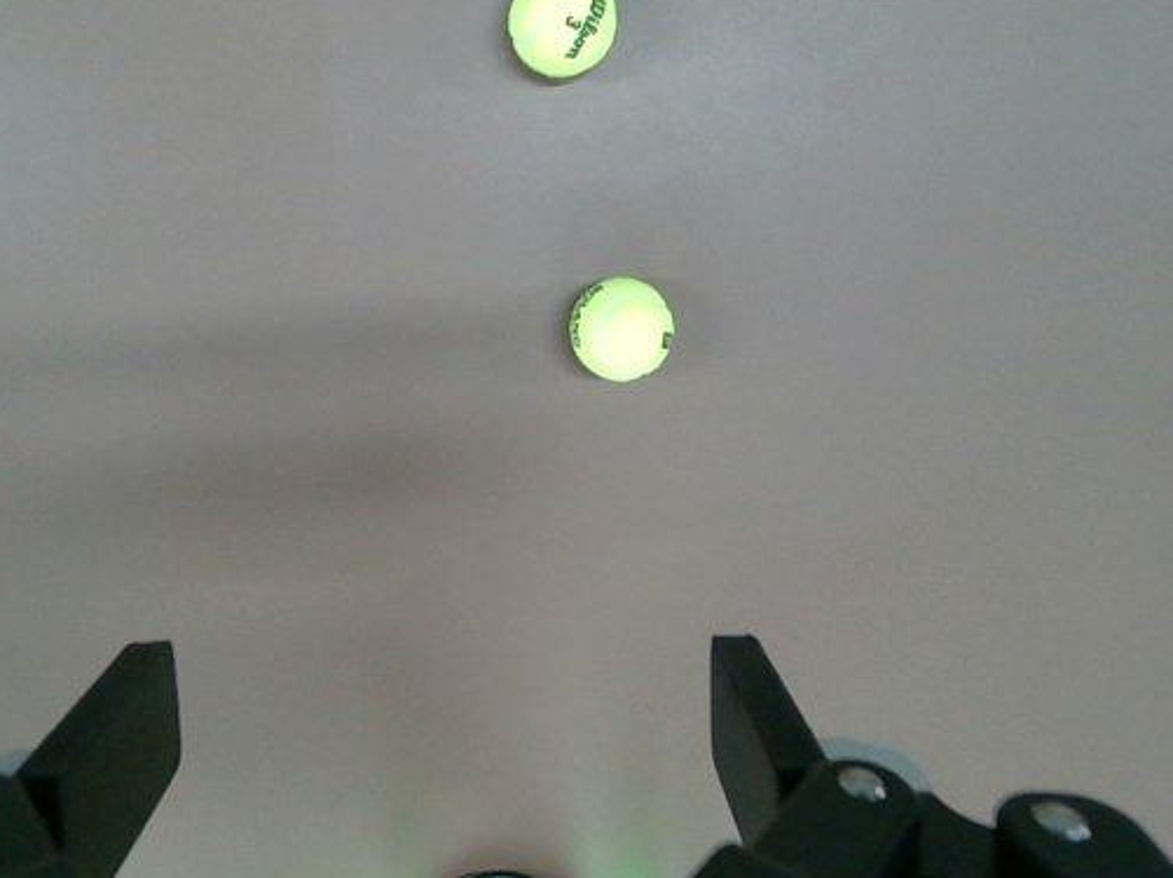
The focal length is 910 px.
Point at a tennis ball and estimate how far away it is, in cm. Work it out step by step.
Location: (563, 17)
Edge pixels: (509, 21), (614, 21)
Size in pixels = 614 − 509 = 105 px
True size ≈ 6.5 cm
Distance from the camera = focal length × true size ÷ size in pixels = 910 × 6.5 ÷ 105 = 56.3 cm
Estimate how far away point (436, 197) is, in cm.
62.3
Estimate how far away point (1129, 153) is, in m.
0.612
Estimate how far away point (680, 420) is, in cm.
64.7
